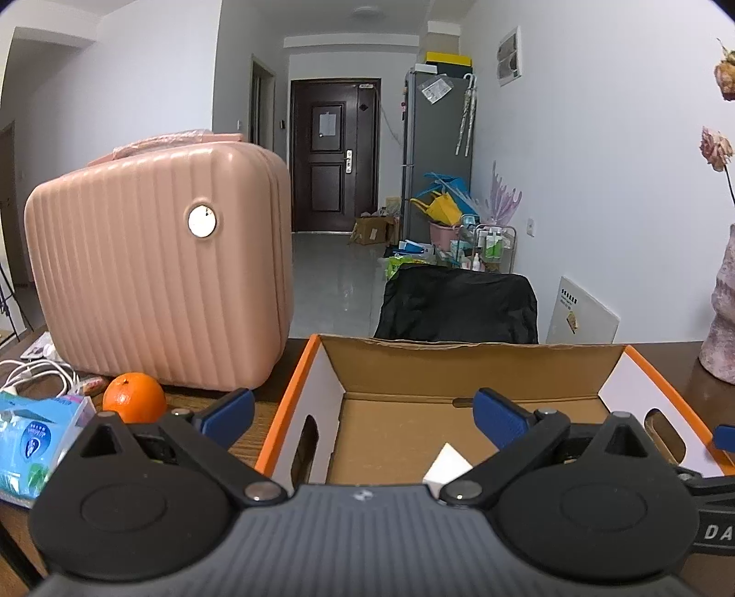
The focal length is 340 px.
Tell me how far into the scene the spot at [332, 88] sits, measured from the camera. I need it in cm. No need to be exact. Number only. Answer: 382
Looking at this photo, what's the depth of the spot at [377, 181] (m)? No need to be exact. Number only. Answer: 4.35
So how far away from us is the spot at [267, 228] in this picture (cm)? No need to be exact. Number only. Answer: 28
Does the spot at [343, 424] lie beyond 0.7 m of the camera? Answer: No
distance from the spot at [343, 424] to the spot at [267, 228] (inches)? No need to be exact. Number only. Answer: 7
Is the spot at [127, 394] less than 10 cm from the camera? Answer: No
